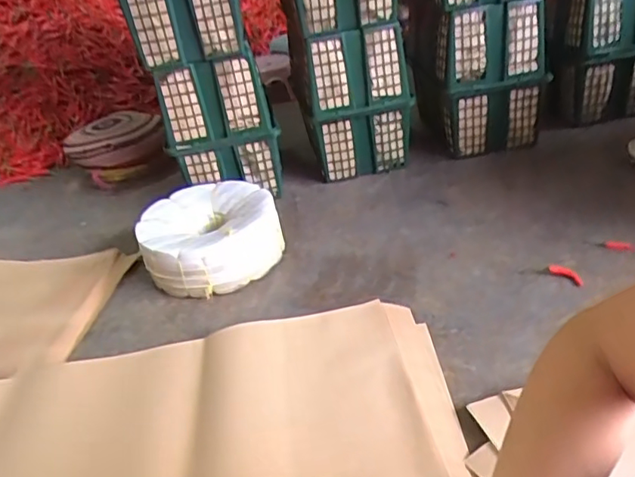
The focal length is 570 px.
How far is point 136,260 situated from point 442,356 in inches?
32.73

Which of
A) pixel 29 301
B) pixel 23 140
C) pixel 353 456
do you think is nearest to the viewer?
pixel 353 456

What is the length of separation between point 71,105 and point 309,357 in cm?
203.5

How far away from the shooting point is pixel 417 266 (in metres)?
1.342

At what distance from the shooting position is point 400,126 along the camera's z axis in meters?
1.798

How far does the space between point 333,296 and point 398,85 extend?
0.792 m

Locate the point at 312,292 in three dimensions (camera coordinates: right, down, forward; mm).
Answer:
(-11, 124, 1310)

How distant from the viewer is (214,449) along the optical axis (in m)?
0.902

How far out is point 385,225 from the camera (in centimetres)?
151.1

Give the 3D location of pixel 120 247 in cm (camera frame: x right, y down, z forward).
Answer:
(-55.9, 2.5, 161.9)

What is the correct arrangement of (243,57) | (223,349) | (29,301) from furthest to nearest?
(243,57) → (29,301) → (223,349)

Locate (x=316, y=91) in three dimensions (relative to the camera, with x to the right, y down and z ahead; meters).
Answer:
(-0.003, -0.439, 1.710)

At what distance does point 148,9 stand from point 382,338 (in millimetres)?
1047

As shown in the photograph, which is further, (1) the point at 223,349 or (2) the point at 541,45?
(2) the point at 541,45

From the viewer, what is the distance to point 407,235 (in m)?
1.463

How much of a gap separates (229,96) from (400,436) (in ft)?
3.484

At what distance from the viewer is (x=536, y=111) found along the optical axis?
1809 millimetres

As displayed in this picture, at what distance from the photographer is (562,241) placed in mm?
1336

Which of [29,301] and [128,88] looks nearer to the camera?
[29,301]

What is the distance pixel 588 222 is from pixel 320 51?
0.868 meters

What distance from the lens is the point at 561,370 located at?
0.394m

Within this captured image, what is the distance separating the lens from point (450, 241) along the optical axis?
1.414 metres

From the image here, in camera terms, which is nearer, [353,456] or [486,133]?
[353,456]
